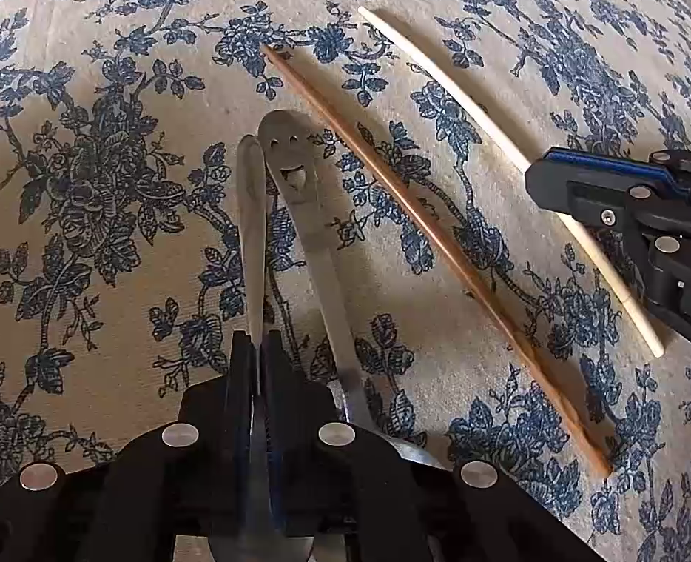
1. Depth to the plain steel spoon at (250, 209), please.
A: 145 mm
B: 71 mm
A
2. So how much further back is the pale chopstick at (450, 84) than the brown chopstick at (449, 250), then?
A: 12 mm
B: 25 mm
B
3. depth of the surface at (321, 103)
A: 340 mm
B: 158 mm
B
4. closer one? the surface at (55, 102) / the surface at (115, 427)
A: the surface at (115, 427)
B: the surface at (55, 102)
A
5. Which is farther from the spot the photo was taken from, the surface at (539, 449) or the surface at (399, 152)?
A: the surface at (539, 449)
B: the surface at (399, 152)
B
